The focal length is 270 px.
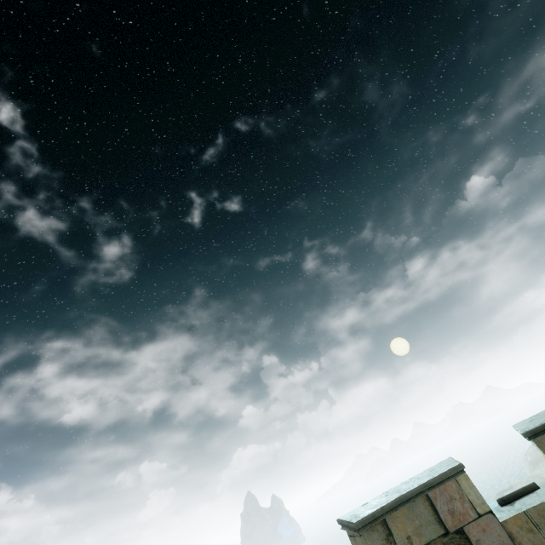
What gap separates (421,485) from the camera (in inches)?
201

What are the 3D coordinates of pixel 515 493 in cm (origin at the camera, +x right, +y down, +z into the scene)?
(456, 415, 511)

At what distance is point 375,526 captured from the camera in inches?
188

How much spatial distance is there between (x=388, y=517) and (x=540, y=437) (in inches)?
122

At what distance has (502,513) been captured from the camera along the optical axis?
491cm

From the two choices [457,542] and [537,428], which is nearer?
[457,542]

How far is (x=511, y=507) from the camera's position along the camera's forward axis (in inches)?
195

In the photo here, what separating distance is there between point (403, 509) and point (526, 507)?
2.04 metres

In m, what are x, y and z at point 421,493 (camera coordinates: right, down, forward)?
(2.77, 4.12, 5.08)

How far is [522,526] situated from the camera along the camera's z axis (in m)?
4.59

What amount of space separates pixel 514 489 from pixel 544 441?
101485mm

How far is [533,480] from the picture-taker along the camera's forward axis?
66250mm

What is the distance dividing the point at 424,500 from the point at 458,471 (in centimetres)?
85

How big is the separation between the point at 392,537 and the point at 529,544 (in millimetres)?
2154

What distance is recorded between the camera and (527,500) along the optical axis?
16.0ft

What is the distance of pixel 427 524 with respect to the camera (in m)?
4.82

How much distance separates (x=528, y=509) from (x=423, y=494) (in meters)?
1.62

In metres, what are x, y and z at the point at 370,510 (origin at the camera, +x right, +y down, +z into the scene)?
(1.78, 4.35, 4.98)

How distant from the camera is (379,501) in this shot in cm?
522
